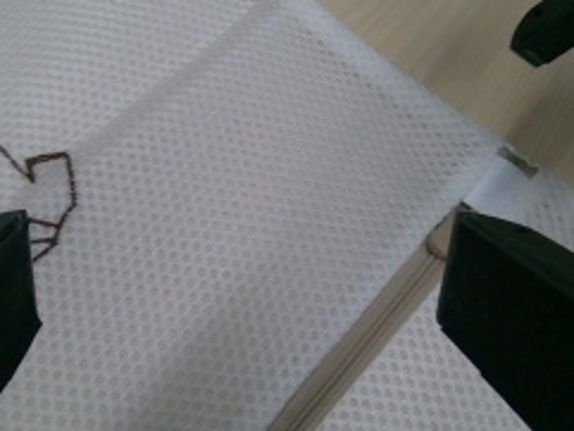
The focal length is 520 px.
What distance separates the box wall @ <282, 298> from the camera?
no box wall in view
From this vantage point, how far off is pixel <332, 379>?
about 0.169 m
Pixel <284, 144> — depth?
about 0.201 m
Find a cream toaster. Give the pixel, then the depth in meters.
not in frame
